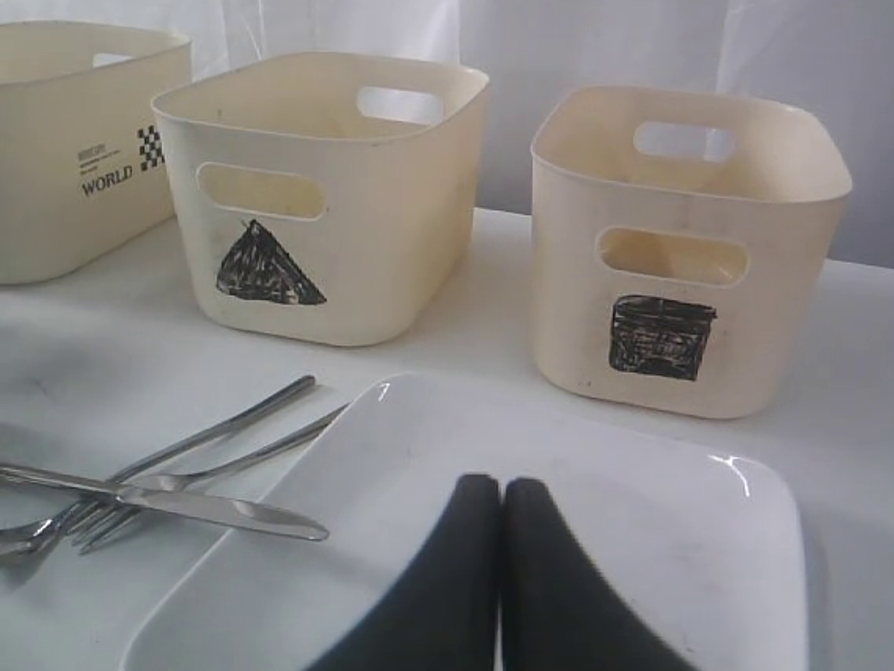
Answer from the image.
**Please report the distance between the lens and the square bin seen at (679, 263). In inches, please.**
Around 21.0 inches.

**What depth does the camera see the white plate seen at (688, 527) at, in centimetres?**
Around 36.9 centimetres.

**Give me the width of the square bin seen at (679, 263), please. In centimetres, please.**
Around 14.7 centimetres.

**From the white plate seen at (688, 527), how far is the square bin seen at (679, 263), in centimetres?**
Around 21.8 centimetres.

